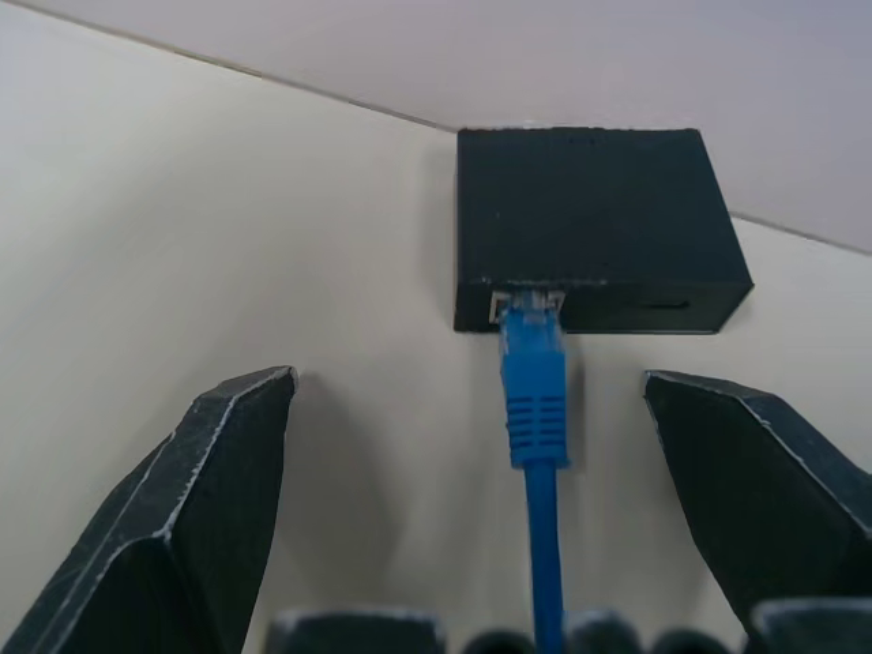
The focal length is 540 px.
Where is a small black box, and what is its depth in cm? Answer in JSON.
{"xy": [604, 217], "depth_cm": 10.2}
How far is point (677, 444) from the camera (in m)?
0.085
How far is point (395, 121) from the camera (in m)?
0.137
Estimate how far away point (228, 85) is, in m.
0.145
